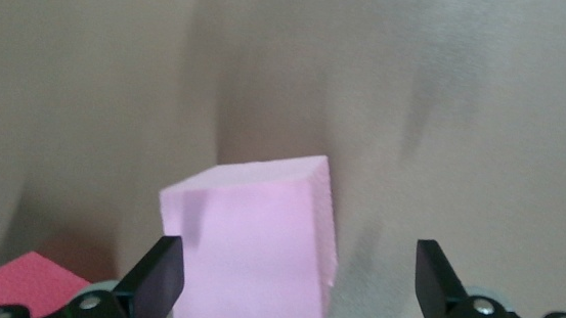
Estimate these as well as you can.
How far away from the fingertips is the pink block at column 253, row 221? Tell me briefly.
Looks like 28mm.

